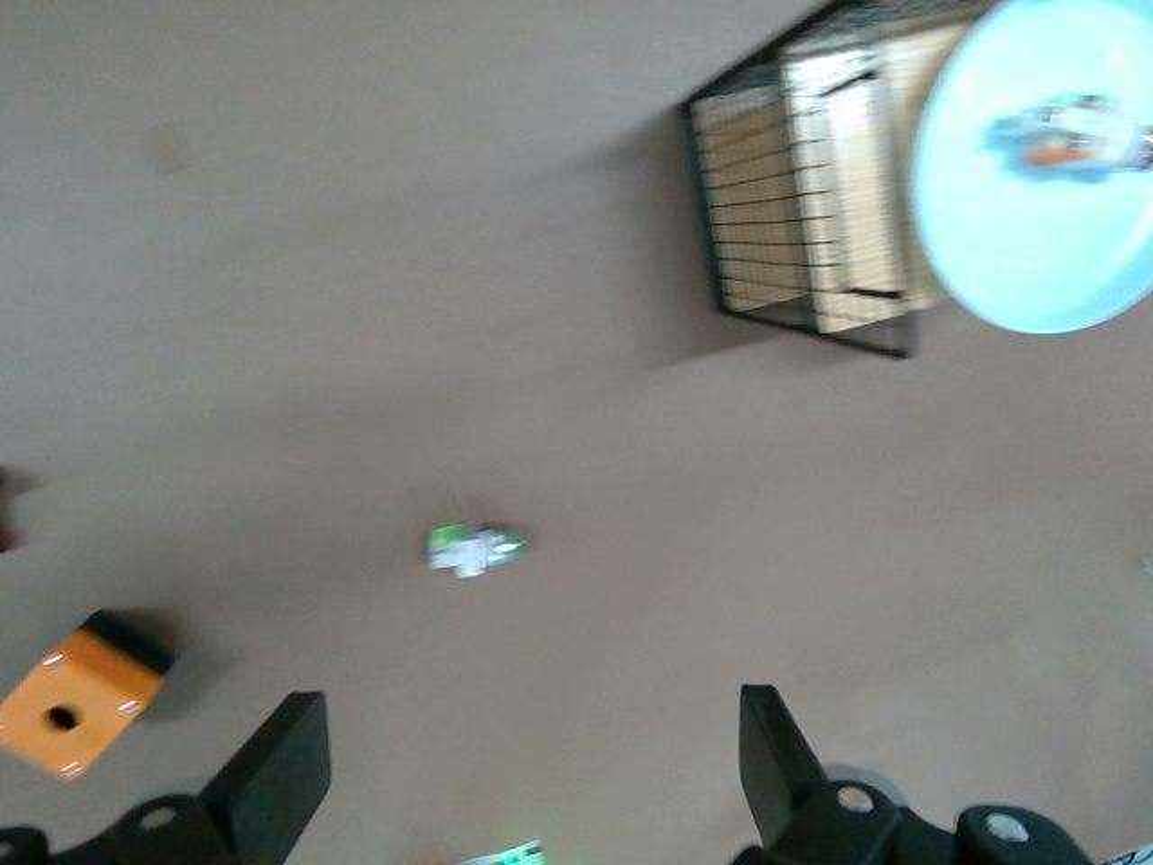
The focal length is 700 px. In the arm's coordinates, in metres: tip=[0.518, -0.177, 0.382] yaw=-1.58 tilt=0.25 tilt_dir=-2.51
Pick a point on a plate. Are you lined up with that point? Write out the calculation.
Plate: at (1009, 253)
Where the gripper would land: (490, 381)
Offset right in the picture ≈ 0.294 m
Offset up in the picture ≈ 0.092 m
Picture right, in the arm's axes = (cos(yaw), sin(yaw)) = (cos(-1.58), sin(-1.58)) = (-0.009, -1.000)
Picture up, in the arm's axes = (-sin(yaw), cos(yaw)) = (1.000, -0.009)
Move = offset right × picture right + offset up × picture up = 0.294 × (-0.009, -1.000) + 0.092 × (1.000, -0.009) = (0.089, -0.295) m
New position = tip + move = (0.518, -0.177) + (0.089, -0.295) = (0.607, -0.472) m
Distance to move = √(0.089² + (-0.295)²) = 0.308 m
Lined up (within 0.02 m)? 0.308 ≥ 0.02, so no
